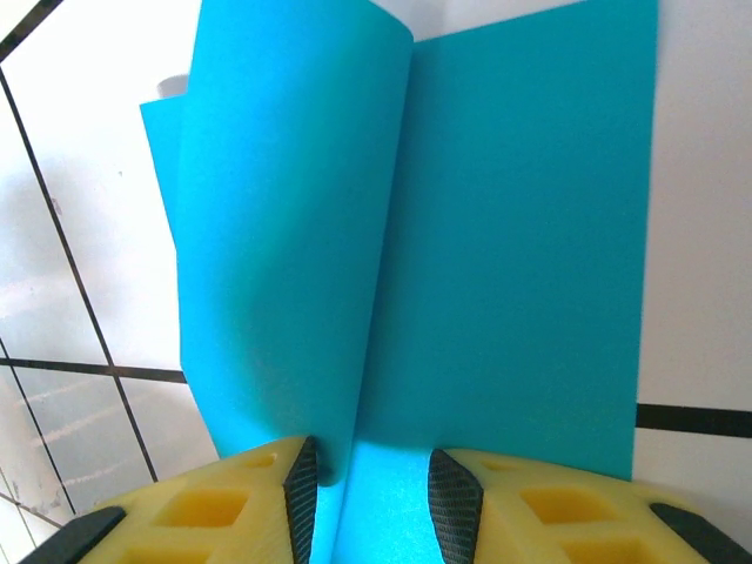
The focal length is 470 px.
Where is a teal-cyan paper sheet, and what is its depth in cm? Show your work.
Pixel: (497, 343)
Edge pixels: (179, 282), (642, 282)
Span in the image = 642 - 179 = 463 px
Actual span ≈ 7.3 cm
Depth = focal length · actual span / span in the image = 470 · 7.3 / 463 = 7.4 cm
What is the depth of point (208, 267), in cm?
7.9
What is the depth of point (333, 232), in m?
0.070
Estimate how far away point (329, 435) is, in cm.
8.8
